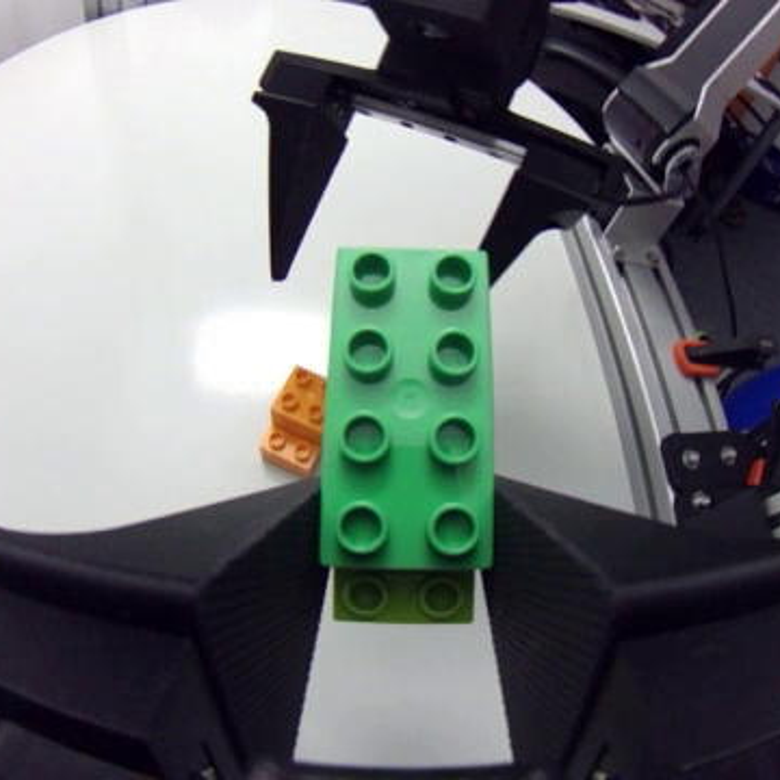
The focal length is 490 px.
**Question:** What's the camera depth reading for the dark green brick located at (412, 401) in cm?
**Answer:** Approximately 9.4 centimeters.

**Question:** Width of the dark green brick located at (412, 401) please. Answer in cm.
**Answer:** Just about 3.2 centimeters.

